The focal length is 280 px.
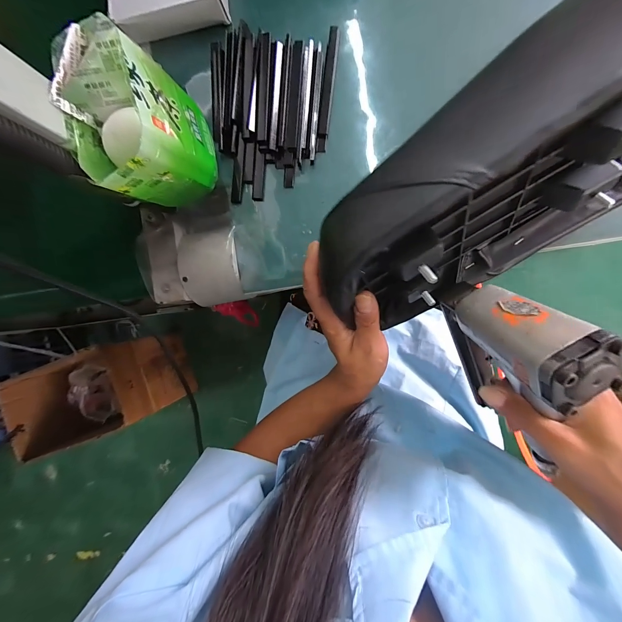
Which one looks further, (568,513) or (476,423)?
(476,423)

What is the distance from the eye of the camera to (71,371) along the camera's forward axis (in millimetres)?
968

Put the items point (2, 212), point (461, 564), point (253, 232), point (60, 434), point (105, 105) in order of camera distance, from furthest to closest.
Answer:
point (60, 434), point (2, 212), point (253, 232), point (105, 105), point (461, 564)

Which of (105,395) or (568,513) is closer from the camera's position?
(568,513)

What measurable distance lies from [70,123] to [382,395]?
1.321ft

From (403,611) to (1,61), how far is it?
38.7 centimetres

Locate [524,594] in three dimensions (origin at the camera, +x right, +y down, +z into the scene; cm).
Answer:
(12.4, 16.4, 16.3)

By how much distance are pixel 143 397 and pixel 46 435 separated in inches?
14.53

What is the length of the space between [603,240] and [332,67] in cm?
32.7

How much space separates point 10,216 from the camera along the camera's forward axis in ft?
2.699

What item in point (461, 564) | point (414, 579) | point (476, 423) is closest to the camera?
point (414, 579)

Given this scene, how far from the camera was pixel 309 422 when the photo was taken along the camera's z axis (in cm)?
29.6

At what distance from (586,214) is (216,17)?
434 millimetres

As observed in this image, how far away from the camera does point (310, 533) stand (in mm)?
175

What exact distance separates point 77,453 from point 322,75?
1614mm

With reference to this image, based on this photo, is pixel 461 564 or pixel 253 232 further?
pixel 253 232

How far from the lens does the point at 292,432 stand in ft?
1.005

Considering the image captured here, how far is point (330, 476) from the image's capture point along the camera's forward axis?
0.207 metres

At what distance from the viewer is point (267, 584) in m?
0.156

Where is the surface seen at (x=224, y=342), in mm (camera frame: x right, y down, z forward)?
(-343, 124, 1125)

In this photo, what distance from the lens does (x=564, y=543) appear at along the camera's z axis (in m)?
0.187

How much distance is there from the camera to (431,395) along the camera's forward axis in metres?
0.402

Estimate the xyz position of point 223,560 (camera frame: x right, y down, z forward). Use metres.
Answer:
(-0.052, 0.149, 0.169)
